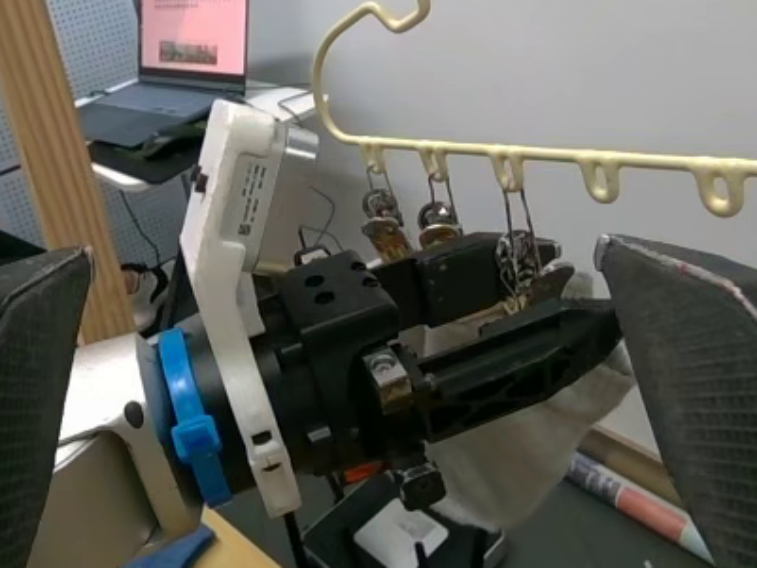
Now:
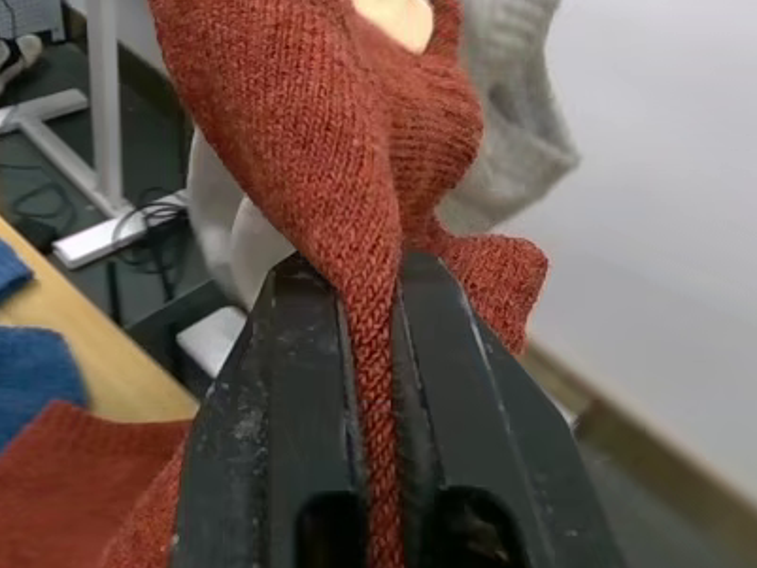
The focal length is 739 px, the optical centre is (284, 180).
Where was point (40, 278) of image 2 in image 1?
[221, 536]
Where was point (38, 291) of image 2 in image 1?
[222, 549]
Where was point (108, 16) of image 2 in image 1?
hidden
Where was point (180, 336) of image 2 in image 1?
[357, 537]
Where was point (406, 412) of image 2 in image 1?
on the gripper
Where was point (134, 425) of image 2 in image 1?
out of view
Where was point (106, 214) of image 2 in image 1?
hidden
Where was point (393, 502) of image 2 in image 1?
out of view
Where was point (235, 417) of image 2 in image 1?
on the gripper
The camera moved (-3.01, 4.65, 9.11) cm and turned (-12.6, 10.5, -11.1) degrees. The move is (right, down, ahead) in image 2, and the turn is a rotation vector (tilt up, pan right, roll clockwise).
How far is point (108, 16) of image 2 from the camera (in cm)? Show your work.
In image 1: hidden, so can't triangulate
Depth by eye ≈ 114.5 cm
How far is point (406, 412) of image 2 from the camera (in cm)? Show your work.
In image 1: it moves with the camera, so can't triangulate
Depth by eye ≈ 6.6 cm
